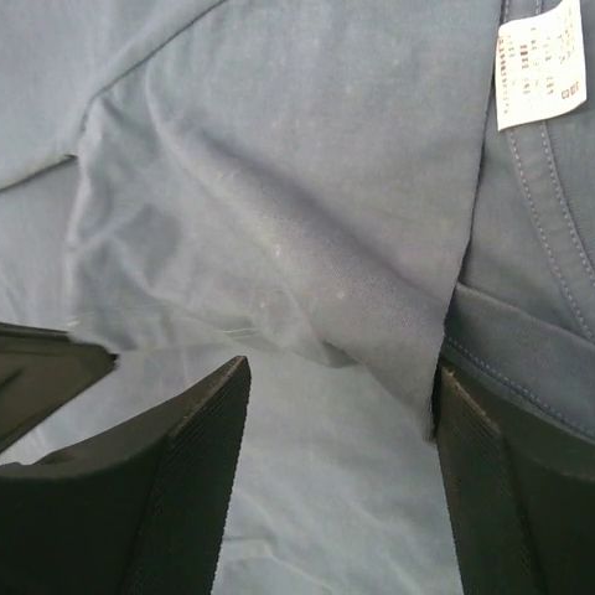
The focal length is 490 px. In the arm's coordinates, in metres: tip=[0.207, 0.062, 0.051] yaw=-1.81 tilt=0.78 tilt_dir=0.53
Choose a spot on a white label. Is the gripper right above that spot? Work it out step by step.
White label: pixel (542, 73)
Where the gripper would land: (368, 345)
Error right in the image: about 0.041 m
Error up in the image: about 0.082 m
Image right, in the arm's axes = (cos(yaw), sin(yaw)) = (cos(-1.81), sin(-1.81)) = (-0.237, -0.972)
Image up, in the arm's axes = (-sin(yaw), cos(yaw)) = (0.972, -0.237)
Move = error right * image right + error up * image up = 0.041 * (-0.237, -0.972) + 0.082 * (0.972, -0.237) = (0.070, -0.059) m
Target = tip + move = (0.207, 0.062) + (0.070, -0.059) = (0.277, 0.003) m
Distance to move = sqrt(0.070^2 + (-0.059)^2) = 0.092 m
Lined up (within 0.02 m)? 0.092 >= 0.02, so no
